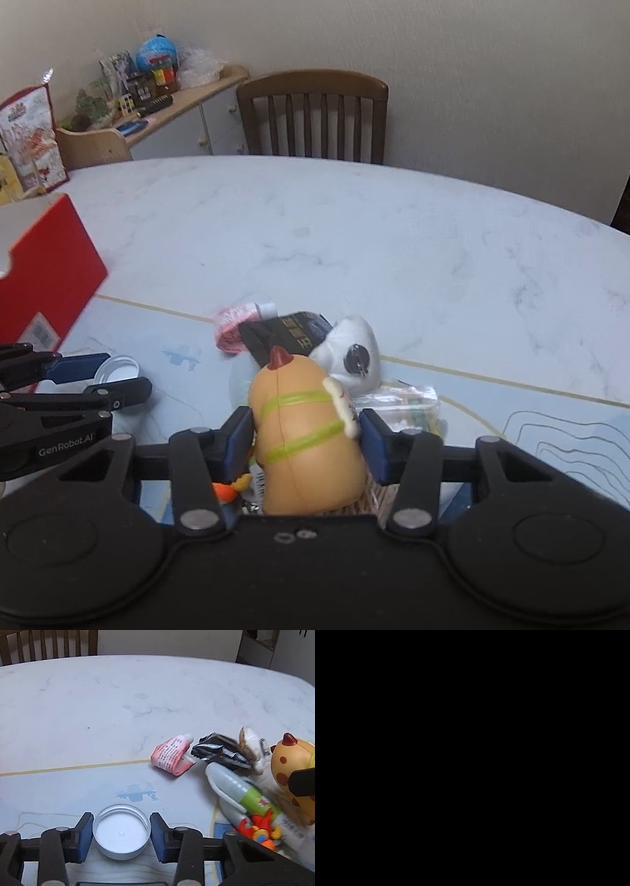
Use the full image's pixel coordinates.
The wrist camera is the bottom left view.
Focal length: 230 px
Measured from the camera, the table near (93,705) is 30.4 centimetres away.
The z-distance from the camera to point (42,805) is 18.4 centimetres.
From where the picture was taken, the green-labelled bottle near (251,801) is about 18.2 centimetres away.
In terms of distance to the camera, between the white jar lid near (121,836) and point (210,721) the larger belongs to point (210,721).
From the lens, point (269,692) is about 43.4 centimetres away.
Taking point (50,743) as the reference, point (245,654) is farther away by 242.5 centimetres.
